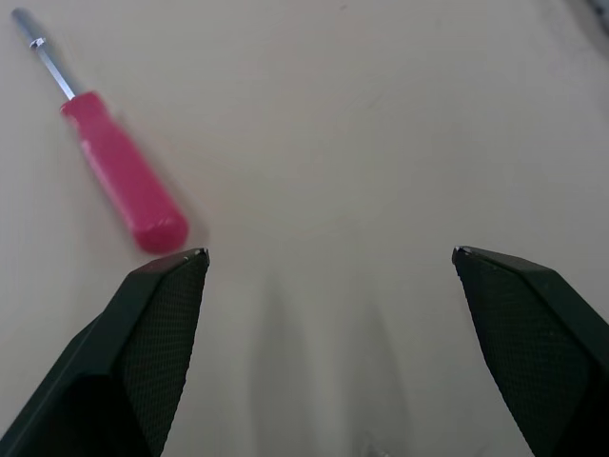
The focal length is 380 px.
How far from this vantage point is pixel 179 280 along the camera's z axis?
81 mm

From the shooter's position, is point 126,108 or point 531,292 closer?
point 531,292

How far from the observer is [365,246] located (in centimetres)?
15.0

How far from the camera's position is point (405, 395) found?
4.99 inches

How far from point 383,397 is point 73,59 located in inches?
8.61

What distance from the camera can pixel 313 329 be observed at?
13.8cm

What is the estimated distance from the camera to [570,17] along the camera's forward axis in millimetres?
204

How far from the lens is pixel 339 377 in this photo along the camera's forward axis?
0.131 m

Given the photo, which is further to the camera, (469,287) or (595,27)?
(595,27)

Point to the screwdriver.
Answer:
(119, 181)

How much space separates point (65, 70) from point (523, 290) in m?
0.224

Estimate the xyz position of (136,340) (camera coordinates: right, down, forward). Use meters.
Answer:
(-0.027, 0.019, 0.061)

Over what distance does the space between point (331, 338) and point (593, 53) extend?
7.91 inches

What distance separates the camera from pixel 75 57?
19.4cm

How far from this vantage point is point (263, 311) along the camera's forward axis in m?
0.140

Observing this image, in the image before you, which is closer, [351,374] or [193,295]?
[193,295]

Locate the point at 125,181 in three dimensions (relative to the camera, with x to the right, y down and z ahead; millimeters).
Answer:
(-71, -18, 149)

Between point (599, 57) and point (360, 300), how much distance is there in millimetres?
183
